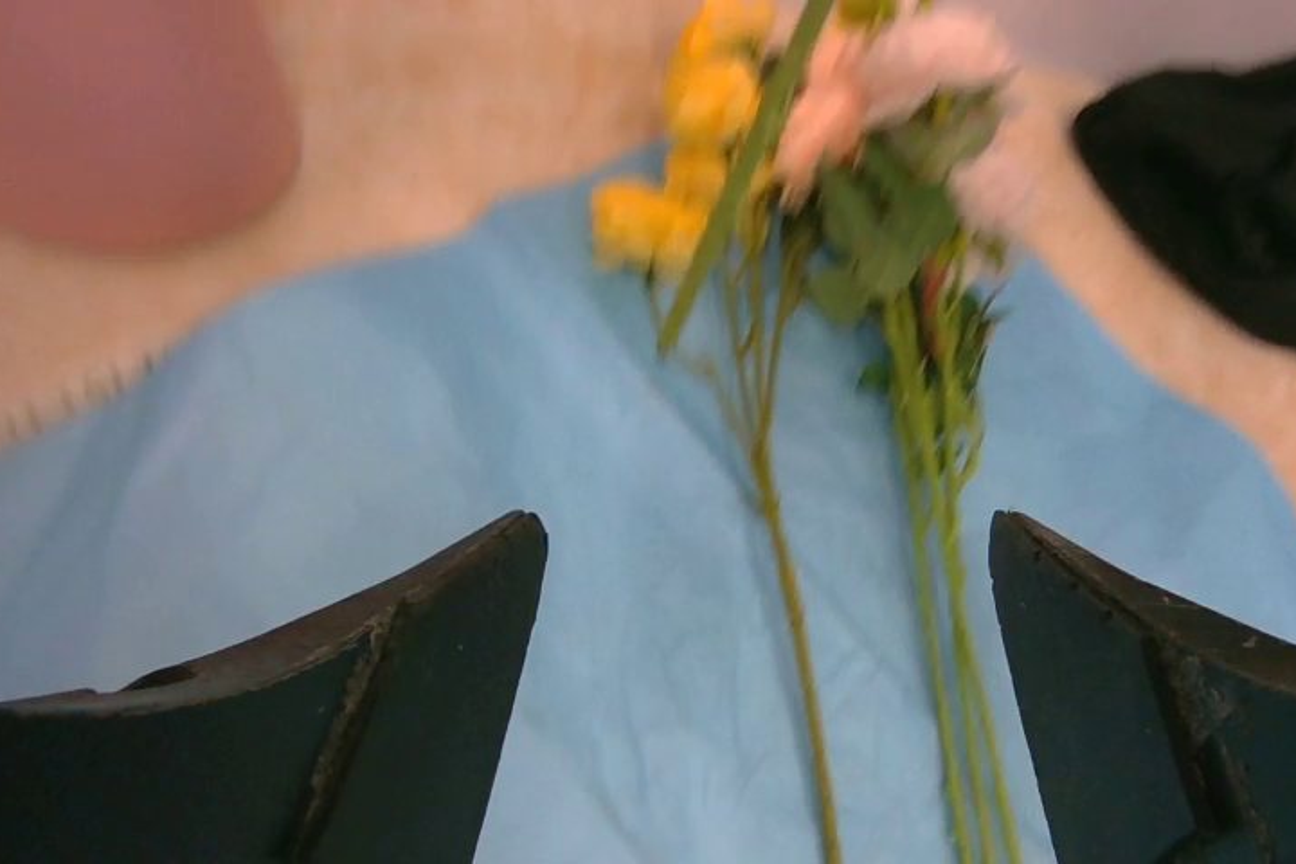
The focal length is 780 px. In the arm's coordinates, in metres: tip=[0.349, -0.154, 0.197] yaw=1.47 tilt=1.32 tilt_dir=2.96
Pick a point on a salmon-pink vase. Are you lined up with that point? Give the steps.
Salmon-pink vase: at (143, 125)
Going straight down, the gripper lands at: (605, 668)
Gap right in the image ≈ -0.182 m
Gap up in the image ≈ 0.156 m
Image right, in the arm's axes = (cos(yaw), sin(yaw)) = (cos(1.47), sin(1.47)) = (0.101, 0.995)
Image up, in the arm's axes = (-sin(yaw), cos(yaw)) = (-0.995, 0.101)
Move = gap right · image right + gap up · image up = -0.182 · (0.101, 0.995) + 0.156 · (-0.995, 0.101) = (-0.174, -0.165) m
Target = tip + move = (0.349, -0.154) + (-0.174, -0.165) = (0.175, -0.319) m
Length of the move = √((-0.174)² + (-0.165)²) = 0.240 m
Lined up (within 0.02 m)? 0.240 ≥ 0.02, so no
